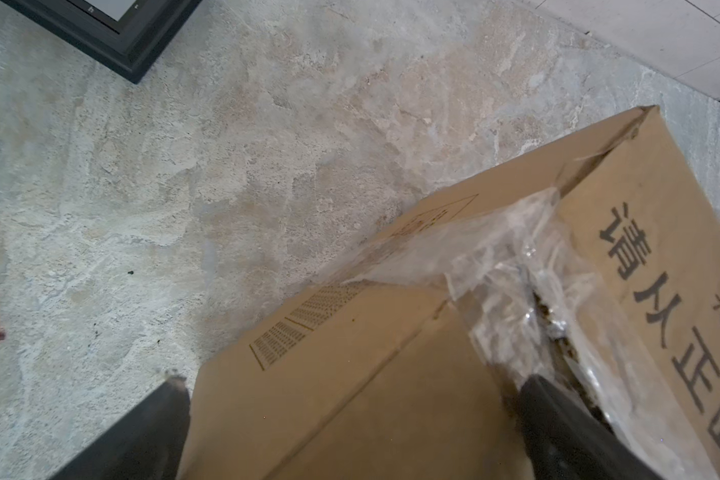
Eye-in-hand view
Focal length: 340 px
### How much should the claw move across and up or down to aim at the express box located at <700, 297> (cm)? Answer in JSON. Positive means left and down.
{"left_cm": -12.8, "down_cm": -0.2}

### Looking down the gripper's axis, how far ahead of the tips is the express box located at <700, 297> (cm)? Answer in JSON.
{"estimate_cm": 3.3}

